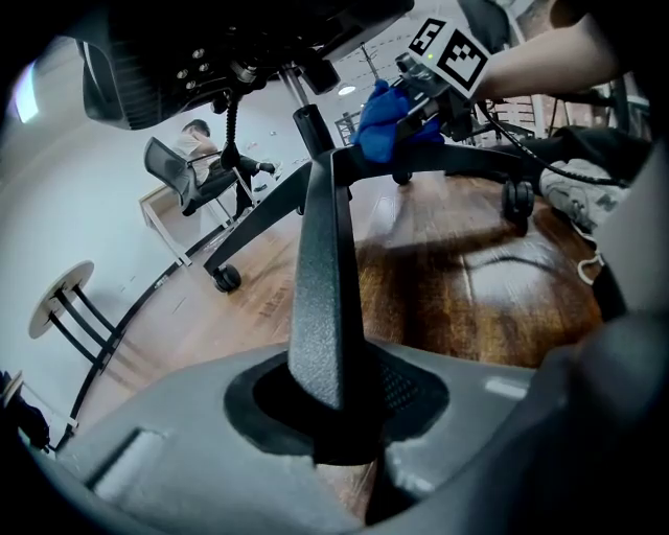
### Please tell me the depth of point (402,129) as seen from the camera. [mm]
148

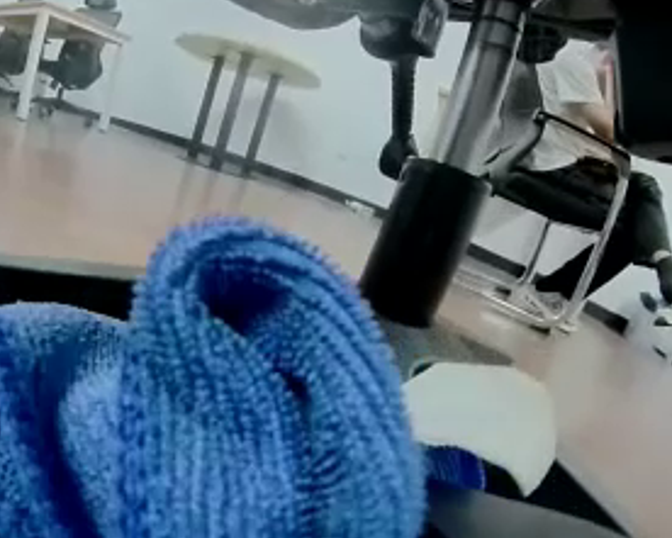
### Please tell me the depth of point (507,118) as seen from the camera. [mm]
1377

